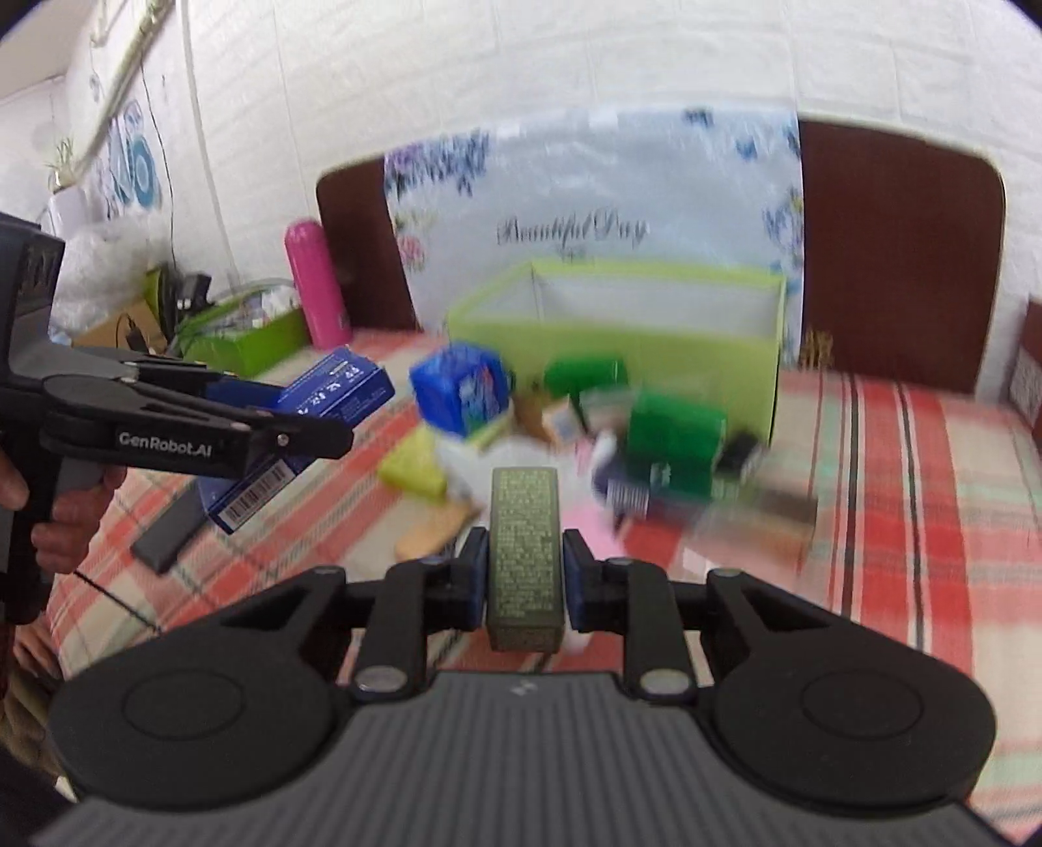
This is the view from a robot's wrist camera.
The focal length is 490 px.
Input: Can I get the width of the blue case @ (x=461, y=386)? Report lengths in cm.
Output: 7.8 cm
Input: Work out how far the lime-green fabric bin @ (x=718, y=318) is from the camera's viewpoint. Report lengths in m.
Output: 0.447 m
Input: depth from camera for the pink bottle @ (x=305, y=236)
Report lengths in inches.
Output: 23.9 in
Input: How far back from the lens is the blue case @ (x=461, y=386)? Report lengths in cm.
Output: 35.8 cm
